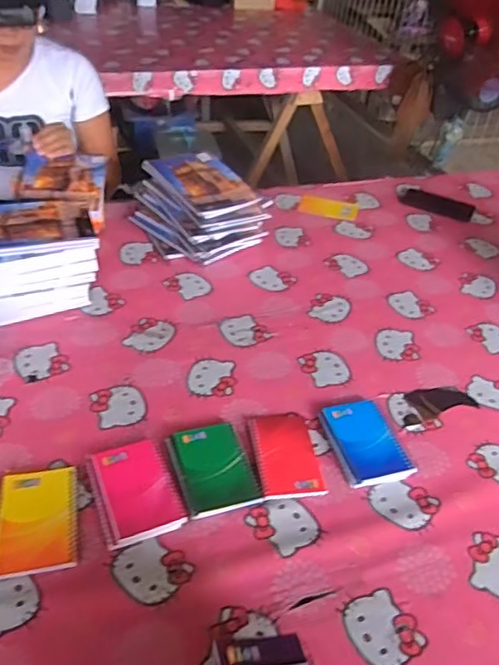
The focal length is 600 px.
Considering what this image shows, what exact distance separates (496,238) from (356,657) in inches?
40.22

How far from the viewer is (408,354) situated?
0.994 metres

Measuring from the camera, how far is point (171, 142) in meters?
2.674

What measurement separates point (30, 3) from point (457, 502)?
129.1 centimetres

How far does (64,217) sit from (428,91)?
182.0cm

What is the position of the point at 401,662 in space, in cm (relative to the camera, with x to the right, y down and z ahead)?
(15.8, 34.2, 61.2)

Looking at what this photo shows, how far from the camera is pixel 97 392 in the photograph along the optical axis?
0.881 m

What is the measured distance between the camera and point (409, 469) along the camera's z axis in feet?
2.596

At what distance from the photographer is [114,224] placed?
1264 millimetres

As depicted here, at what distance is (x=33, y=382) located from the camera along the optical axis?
88.5 centimetres

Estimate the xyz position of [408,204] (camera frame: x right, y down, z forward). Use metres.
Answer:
(0.385, -0.311, 1.434)

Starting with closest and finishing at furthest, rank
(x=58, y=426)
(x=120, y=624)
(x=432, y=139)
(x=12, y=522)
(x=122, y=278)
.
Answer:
(x=120, y=624) < (x=12, y=522) < (x=58, y=426) < (x=122, y=278) < (x=432, y=139)

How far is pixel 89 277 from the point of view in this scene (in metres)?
1.007

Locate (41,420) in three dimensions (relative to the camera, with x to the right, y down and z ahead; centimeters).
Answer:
(-28.7, 12.1, 83.6)

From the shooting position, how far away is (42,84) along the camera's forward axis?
1.339 metres

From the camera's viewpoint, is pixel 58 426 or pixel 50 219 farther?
pixel 50 219

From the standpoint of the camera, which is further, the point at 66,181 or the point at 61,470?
the point at 66,181

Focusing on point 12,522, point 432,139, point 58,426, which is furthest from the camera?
point 432,139

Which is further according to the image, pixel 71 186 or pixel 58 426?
pixel 71 186

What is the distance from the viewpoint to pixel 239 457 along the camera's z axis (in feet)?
2.557

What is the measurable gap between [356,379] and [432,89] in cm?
180.4

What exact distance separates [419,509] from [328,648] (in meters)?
0.217

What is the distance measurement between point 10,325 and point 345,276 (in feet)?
2.032
